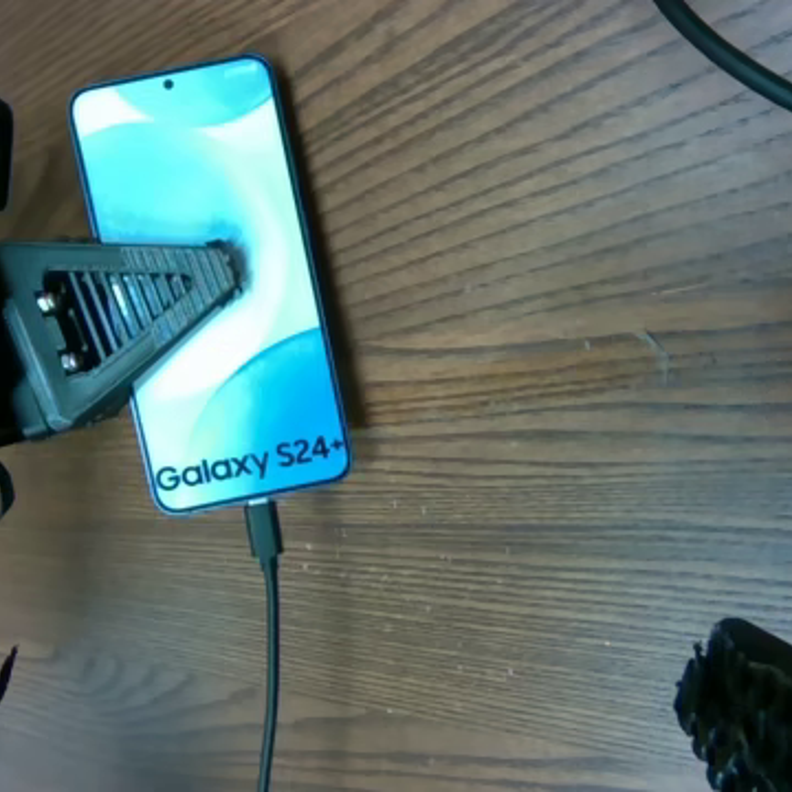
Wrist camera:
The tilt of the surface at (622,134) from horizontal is 0 degrees.
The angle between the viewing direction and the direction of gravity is 34 degrees.
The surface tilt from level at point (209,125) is 28 degrees.
